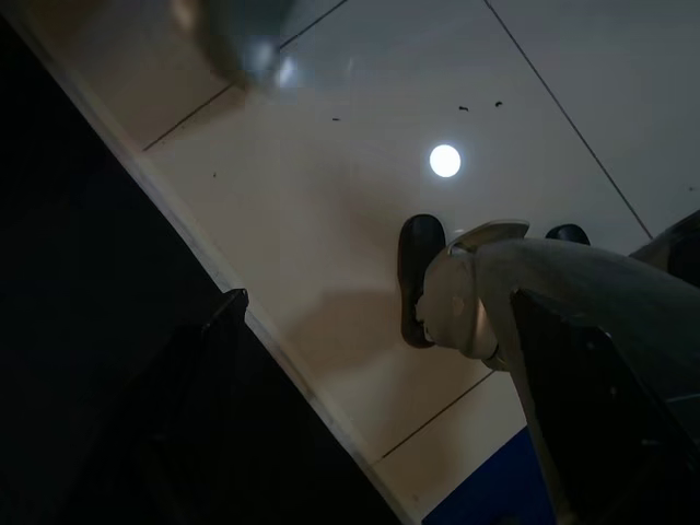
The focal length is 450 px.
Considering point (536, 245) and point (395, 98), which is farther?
point (395, 98)

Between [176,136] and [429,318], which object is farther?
[176,136]

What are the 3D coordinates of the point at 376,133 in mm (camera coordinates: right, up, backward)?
(31, 183, -645)

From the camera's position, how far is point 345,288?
656 millimetres

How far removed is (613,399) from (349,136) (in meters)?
0.609

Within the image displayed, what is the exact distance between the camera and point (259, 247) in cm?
64.8

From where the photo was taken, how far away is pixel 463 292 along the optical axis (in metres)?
0.295

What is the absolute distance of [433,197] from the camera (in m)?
0.654

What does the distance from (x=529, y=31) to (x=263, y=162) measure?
0.435 metres

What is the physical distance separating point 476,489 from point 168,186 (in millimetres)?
651

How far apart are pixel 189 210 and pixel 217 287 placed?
0.118 m

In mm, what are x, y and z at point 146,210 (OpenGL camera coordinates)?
(-307, 73, -649)

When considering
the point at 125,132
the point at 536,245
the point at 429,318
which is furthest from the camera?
the point at 125,132

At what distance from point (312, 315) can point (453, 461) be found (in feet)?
1.035

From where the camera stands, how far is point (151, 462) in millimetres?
66

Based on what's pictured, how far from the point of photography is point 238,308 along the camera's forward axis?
0.349 ft

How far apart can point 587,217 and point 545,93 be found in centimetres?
19.5

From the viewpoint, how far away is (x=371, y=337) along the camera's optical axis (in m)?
0.662

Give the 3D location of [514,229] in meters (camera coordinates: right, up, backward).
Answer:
(0.108, 0.021, -0.303)

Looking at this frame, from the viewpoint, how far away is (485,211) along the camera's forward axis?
2.164 feet

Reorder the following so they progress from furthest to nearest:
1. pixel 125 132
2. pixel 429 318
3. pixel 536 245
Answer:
pixel 125 132 → pixel 429 318 → pixel 536 245

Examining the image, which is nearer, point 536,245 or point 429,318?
point 536,245

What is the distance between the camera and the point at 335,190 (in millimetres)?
648
